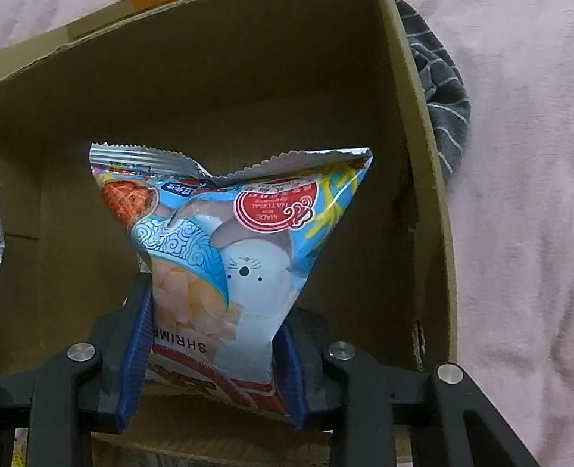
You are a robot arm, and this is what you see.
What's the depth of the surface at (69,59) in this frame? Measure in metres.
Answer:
0.148
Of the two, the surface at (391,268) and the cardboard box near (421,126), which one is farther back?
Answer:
surface at (391,268)
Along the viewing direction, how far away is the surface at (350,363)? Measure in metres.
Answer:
0.079
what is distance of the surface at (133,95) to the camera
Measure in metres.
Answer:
0.197
